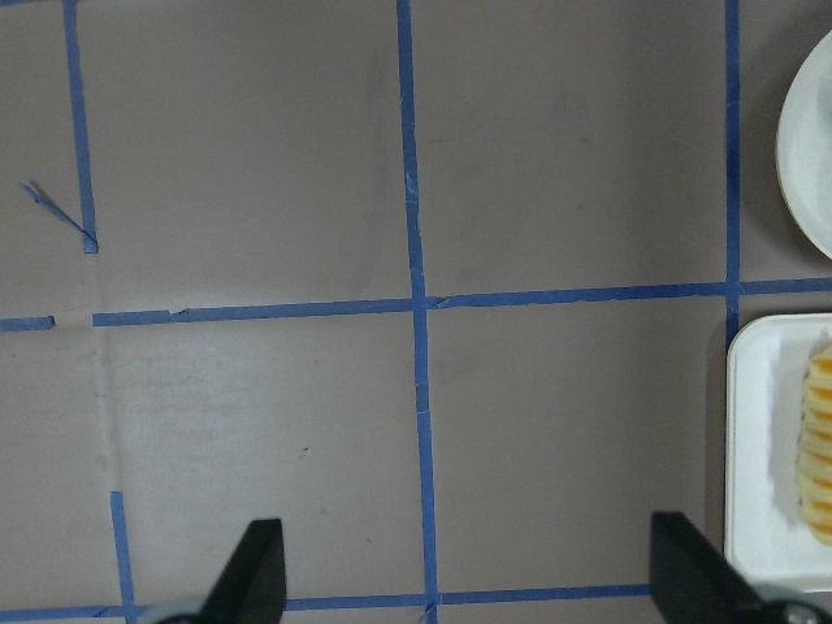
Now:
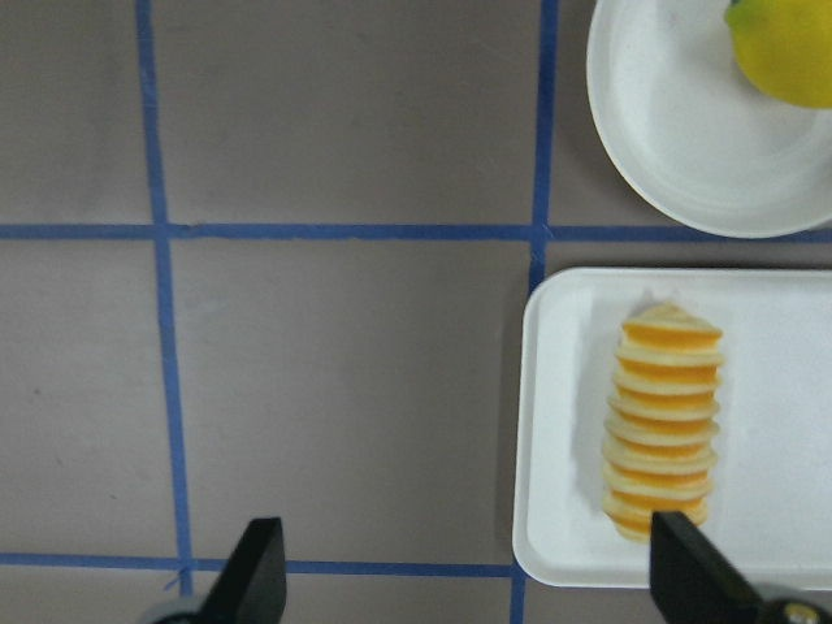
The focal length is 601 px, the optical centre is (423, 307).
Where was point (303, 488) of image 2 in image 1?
[536, 521]
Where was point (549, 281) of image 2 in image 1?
[746, 329]
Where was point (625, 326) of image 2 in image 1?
[816, 362]
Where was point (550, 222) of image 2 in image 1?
[741, 279]
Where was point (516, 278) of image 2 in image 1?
[716, 327]
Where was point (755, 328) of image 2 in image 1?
out of view
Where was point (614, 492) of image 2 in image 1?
[815, 503]
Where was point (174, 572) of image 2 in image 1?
[423, 607]
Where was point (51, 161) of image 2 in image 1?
[329, 252]
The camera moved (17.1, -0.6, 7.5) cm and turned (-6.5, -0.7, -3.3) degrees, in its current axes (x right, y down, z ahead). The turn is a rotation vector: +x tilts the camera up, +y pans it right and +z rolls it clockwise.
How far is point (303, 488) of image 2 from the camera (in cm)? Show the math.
Same point in image 1: (536, 521)
Lens distortion: small
Corrected for the turn = (536, 521) rotated by (6.5, 0.7, 3.3) degrees = (530, 453)
Disparity in x = 530 − 303 = 227 px
Pixels from centre = 530 − 423 = 107 px
Depth = (focal length × move right − pixels from centre × move ahead) ÷ disparity = (601 × 17.1 − 107 × 7.5) ÷ 227 = (10277.1 − 802.5) ÷ 227 = 9474.6 ÷ 227 = 41.7 cm
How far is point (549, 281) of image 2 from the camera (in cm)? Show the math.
Same point in image 1: (746, 329)
Lens distortion: small
Corrected for the turn = (746, 329) rotated by (6.5, 0.7, 3.3) degrees = (756, 280)
Disparity in x = 756 − 549 = 207 px
Pixels from centre = 756 − 423 = 333 px
Depth = (focal length × move right − pixels from centre × move ahead) ÷ disparity = (601 × 17.1 − 333 × 7.5) ÷ 207 = (10277.1 − 2497.5) ÷ 207 = 7779.6 ÷ 207 = 37.6 cm
